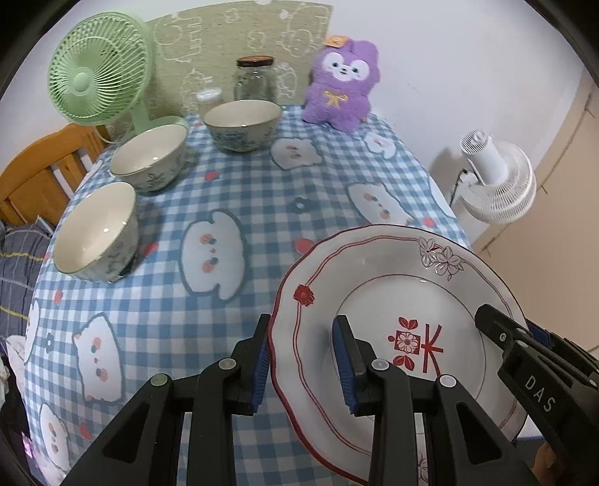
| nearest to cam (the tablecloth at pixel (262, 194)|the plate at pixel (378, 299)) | The plate. |
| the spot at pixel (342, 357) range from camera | 8.9 centimetres. |
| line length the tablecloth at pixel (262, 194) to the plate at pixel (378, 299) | 21.3 centimetres. |
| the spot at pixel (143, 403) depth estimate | 5.0 centimetres. |
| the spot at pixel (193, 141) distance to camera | 35.5 centimetres. |
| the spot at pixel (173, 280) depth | 21.6 centimetres. |
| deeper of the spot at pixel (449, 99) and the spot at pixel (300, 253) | The spot at pixel (449, 99). |
